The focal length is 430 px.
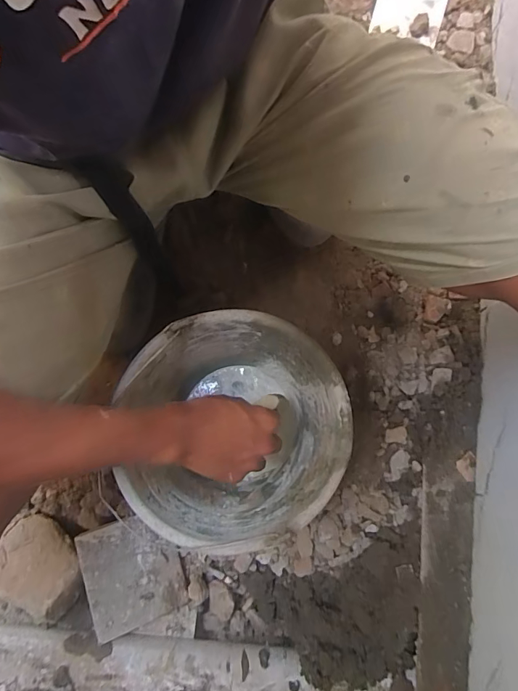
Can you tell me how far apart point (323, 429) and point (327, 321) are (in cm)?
19.4

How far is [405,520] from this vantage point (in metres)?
0.57

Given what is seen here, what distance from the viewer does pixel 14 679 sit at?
1.686ft

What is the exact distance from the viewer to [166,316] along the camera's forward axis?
2.117 feet

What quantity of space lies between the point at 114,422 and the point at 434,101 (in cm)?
37.1

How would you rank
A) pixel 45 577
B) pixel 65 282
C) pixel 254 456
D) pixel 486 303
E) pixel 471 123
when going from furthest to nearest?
pixel 486 303
pixel 45 577
pixel 254 456
pixel 65 282
pixel 471 123

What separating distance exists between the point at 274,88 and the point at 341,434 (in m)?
0.34

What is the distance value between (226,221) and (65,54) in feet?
1.52

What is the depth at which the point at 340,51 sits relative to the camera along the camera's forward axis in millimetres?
373

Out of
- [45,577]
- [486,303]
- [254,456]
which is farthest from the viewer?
[486,303]

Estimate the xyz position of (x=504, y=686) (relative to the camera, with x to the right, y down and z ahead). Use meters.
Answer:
(0.255, 0.353, 0.445)

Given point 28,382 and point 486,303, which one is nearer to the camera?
point 28,382

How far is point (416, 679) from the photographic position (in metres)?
0.55

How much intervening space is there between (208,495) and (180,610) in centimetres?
18.8

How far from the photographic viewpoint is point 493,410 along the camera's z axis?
1.812 ft

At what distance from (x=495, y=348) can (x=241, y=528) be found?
1.310ft

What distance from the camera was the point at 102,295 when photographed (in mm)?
414

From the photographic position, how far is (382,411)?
609 mm

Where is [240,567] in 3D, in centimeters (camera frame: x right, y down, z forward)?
(-2.6, 31.4, 60.8)

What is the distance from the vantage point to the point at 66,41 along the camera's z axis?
0.21 metres

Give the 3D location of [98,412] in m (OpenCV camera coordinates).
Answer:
(-0.134, 0.056, 0.357)

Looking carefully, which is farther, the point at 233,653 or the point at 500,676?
the point at 233,653

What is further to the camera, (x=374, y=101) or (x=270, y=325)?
(x=270, y=325)
